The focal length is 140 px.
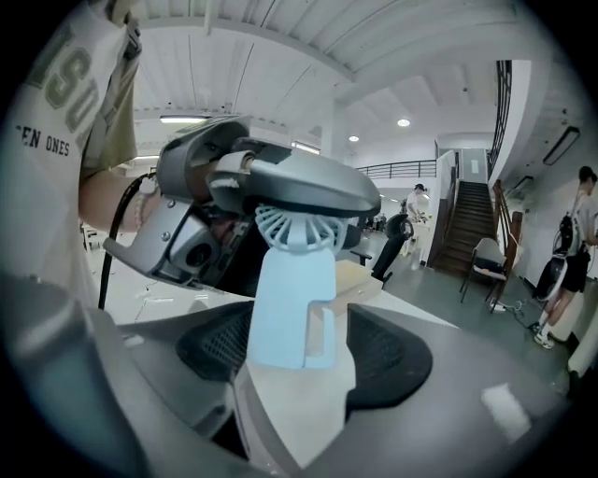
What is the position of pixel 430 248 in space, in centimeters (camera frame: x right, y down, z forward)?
(238.1, 25.7, 208.7)

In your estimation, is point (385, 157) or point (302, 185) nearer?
point (302, 185)

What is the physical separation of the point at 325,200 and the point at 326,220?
0.016 meters

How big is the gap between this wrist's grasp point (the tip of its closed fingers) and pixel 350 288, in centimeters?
42.4

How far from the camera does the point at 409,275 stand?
1.863 metres

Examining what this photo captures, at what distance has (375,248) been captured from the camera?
133.45 inches

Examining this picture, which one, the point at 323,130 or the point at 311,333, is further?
the point at 323,130

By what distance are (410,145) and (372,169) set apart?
225.4cm

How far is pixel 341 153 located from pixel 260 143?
1950mm

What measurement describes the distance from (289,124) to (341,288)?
3407 mm

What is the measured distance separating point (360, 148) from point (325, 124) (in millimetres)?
6772

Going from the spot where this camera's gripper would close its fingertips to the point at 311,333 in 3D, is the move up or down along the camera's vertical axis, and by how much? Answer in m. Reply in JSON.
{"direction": "down", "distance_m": 0.223}

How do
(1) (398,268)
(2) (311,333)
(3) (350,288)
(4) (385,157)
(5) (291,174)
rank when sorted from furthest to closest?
(4) (385,157), (1) (398,268), (3) (350,288), (2) (311,333), (5) (291,174)

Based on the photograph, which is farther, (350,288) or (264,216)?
(350,288)

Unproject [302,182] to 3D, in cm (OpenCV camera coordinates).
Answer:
(0.0, -3.5, 9.0)

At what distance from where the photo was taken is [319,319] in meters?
0.397

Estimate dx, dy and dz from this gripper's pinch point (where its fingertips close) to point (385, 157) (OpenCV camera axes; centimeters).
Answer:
(408.2, -388.9, 571.9)

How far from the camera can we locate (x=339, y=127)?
1.575 meters

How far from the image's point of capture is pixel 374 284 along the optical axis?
0.511 metres

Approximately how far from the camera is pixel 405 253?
277.3 centimetres

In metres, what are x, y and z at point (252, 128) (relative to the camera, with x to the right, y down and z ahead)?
(-1.033, -2.215, 2.414)

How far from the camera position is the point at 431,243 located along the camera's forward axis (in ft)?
6.824

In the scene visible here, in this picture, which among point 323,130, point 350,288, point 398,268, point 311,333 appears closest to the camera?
point 311,333

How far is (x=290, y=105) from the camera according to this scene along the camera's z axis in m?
1.946

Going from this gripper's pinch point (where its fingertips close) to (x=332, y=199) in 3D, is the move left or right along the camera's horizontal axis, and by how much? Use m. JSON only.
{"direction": "right", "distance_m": 0.028}

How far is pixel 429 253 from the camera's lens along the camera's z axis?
2.104m

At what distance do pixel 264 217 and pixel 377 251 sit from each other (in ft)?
11.784
